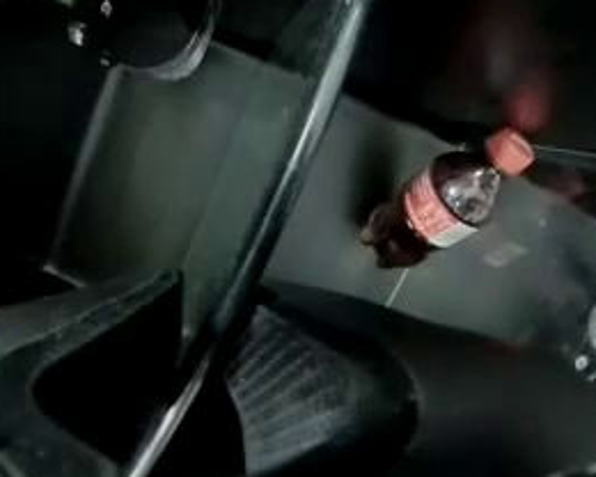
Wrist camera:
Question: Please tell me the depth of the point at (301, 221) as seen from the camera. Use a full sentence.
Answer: From where the picture was taken, the point at (301, 221) is about 34.8 cm away.

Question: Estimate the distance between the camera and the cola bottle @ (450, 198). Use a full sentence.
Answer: Relative to the camera, the cola bottle @ (450, 198) sits at a depth of 25.4 cm.

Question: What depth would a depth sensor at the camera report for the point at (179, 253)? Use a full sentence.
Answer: As far as I can tell, the point at (179, 253) is 33.5 cm from the camera.

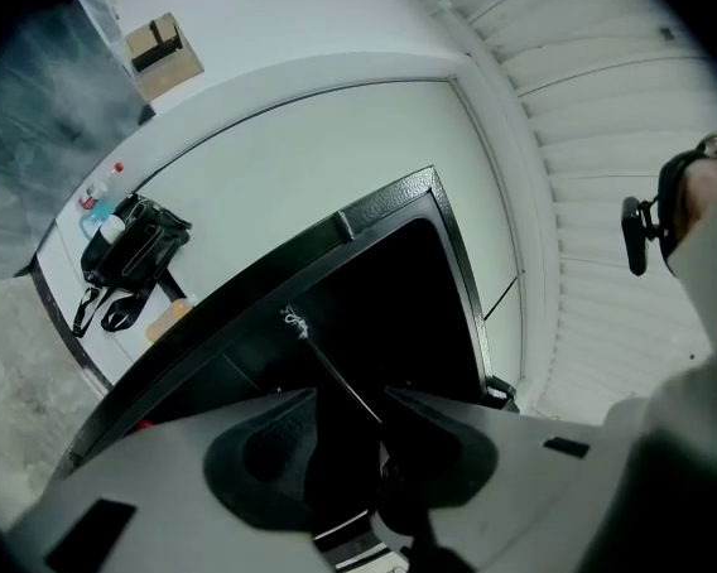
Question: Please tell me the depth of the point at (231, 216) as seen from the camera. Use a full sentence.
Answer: From where the picture was taken, the point at (231, 216) is about 60.9 cm away.

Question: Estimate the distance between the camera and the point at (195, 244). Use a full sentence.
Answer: Relative to the camera, the point at (195, 244) sits at a depth of 56.1 cm.

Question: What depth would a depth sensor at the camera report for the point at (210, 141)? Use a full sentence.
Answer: As far as I can tell, the point at (210, 141) is 53.8 cm from the camera.

